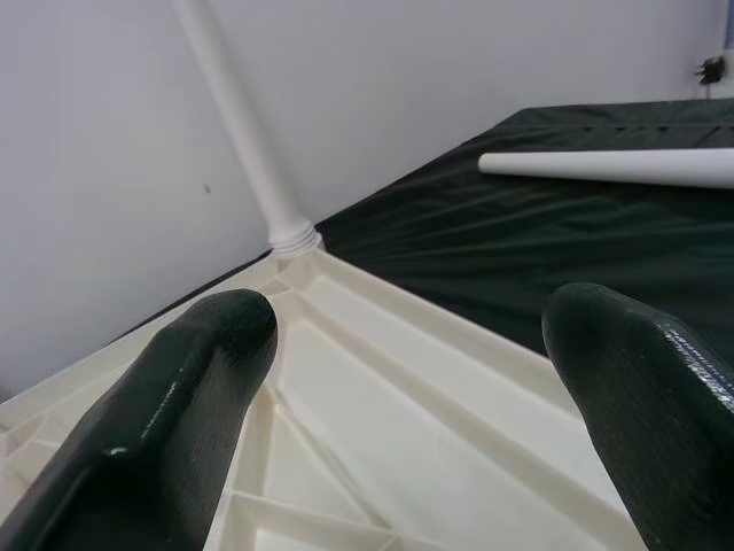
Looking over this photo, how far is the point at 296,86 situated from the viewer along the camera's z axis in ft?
1.709

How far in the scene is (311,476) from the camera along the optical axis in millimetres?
264

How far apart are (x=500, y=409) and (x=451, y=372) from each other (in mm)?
43

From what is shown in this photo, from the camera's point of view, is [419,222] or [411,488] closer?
[411,488]

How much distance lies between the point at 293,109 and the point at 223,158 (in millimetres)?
100

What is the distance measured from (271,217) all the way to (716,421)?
478mm

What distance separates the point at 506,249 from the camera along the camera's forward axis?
42.6cm

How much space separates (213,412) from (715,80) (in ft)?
4.382

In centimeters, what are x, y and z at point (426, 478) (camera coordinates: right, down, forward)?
(2.9, 10.7, 24.1)

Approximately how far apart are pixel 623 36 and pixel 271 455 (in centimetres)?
96.9

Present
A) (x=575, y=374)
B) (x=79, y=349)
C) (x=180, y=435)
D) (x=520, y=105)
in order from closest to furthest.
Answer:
(x=180, y=435), (x=575, y=374), (x=79, y=349), (x=520, y=105)

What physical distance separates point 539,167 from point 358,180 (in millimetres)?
222

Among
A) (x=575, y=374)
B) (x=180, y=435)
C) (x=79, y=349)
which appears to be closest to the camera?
(x=180, y=435)

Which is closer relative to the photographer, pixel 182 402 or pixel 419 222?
pixel 182 402

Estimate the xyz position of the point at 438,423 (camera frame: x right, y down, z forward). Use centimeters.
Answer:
(3.9, 8.6, 26.7)

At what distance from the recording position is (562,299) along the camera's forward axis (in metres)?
0.093

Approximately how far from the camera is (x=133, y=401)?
6.0 cm

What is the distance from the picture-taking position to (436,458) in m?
0.249

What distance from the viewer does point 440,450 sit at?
0.826ft

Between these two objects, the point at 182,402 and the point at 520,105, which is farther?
the point at 520,105

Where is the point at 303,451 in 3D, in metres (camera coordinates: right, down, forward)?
(-0.041, 0.109, 0.282)

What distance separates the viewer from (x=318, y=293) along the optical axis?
42.7 cm

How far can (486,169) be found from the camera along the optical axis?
1.877 ft
